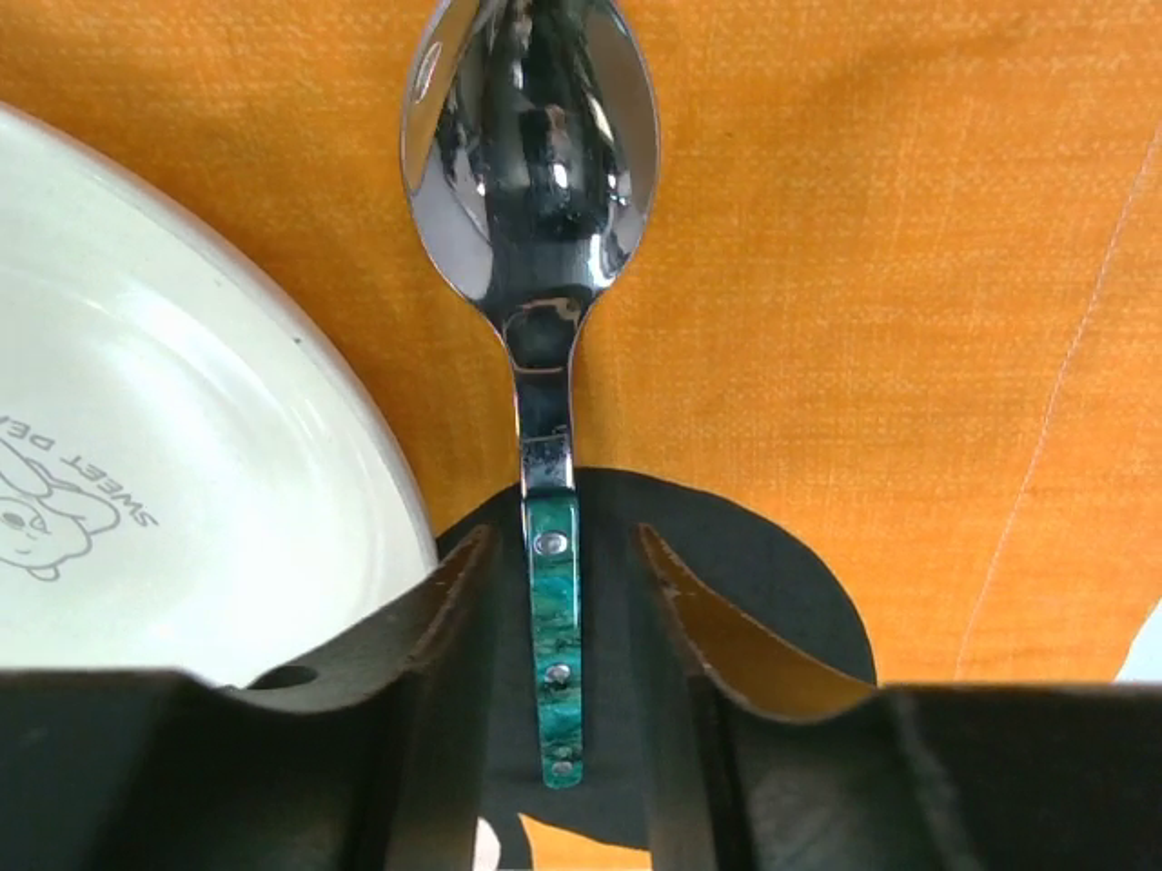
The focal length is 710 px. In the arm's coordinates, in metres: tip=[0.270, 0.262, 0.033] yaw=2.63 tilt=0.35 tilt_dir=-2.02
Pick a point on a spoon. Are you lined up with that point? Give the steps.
Spoon: pixel (531, 117)
Going straight down, the gripper lands at: (564, 519)
Gap right in the image ≈ -0.005 m
Gap up in the image ≈ 0.081 m
Image right, in the arm's axes = (cos(yaw), sin(yaw)) = (cos(2.63), sin(2.63)) = (-0.872, 0.490)
Image up, in the arm's axes = (-sin(yaw), cos(yaw)) = (-0.490, -0.872)
Move = gap right · image right + gap up · image up = -0.005 · (-0.872, 0.490) + 0.081 · (-0.490, -0.872) = (-0.035, -0.073) m
Target = tip + move = (0.270, 0.262) + (-0.035, -0.073) = (0.235, 0.189) m
Length of the move = √((-0.035)² + (-0.073)²) = 0.081 m
Lined up (within 0.02 m)? 0.081 ≥ 0.02, so no
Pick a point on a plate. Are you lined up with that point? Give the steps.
Plate: pixel (211, 507)
Going straight down, the gripper lands at: (564, 519)
Gap right in the image ≈ -0.080 m
Gap up in the image ≈ -0.002 m
Image right, in the arm's axes = (cos(yaw), sin(yaw)) = (cos(2.63), sin(2.63)) = (-0.872, 0.490)
Image up, in the arm's axes = (-sin(yaw), cos(yaw)) = (-0.490, -0.872)
Move = gap right · image right + gap up · image up = -0.080 · (-0.872, 0.490) + (-0.002) · (-0.490, -0.872) = (0.071, -0.037) m
Target = tip + move = (0.270, 0.262) + (0.071, -0.037) = (0.341, 0.225) m
Length of the move = √(0.071² + (-0.037)²) = 0.080 m
Lined up (within 0.02 m)? 0.080 ≥ 0.02, so no
